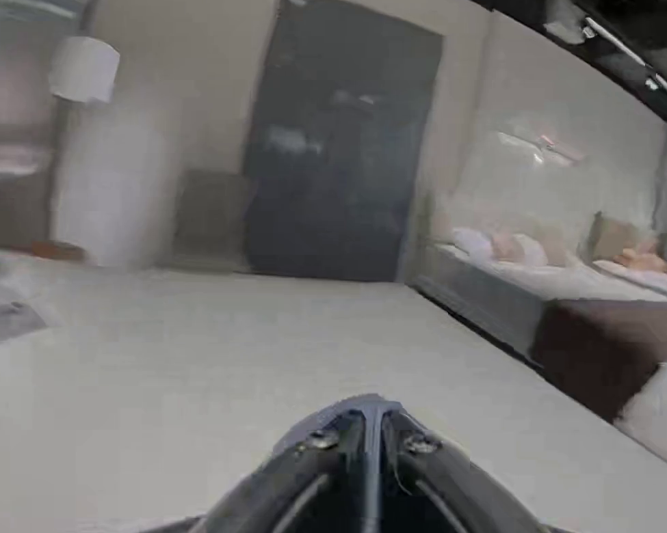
Along the camera's viewing axis, the spot at (613, 84) is 3.46m out.
Seen from the camera, the spot at (513, 244) lies at a depth of 2.92m.
Straight-line distance, the spot at (456, 164) to the spot at (613, 84): 2.57m.
The camera sees the spot at (191, 55) at a depth of 2.39m.
